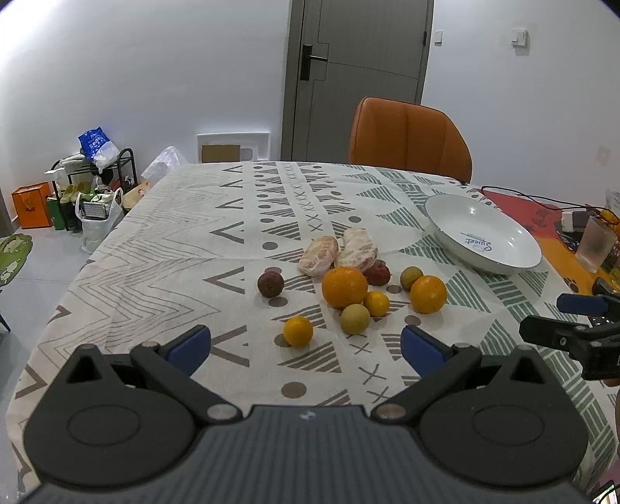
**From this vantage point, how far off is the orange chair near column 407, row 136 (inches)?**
34.3

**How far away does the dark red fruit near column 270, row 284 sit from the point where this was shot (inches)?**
10.7

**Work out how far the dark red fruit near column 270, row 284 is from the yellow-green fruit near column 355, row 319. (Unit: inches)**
3.4

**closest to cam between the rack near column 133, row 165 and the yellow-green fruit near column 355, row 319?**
yellow-green fruit

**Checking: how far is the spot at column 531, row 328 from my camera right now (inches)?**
5.8

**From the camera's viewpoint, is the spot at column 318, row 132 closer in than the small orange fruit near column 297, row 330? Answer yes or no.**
No

